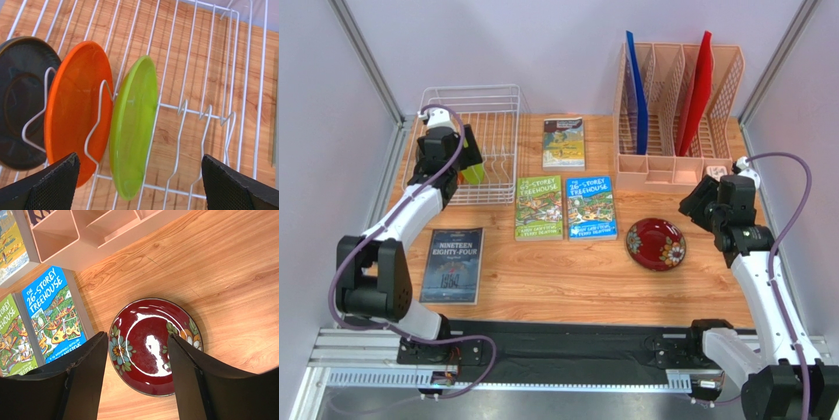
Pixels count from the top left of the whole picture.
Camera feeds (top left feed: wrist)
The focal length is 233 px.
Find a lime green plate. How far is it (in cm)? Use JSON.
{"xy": [134, 124], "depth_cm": 21.7}
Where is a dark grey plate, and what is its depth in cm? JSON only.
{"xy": [10, 102], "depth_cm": 22.5}
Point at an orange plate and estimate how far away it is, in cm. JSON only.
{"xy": [75, 102], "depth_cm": 21.2}
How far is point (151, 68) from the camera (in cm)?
24.2
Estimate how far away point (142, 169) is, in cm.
26.2
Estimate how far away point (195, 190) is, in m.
0.318
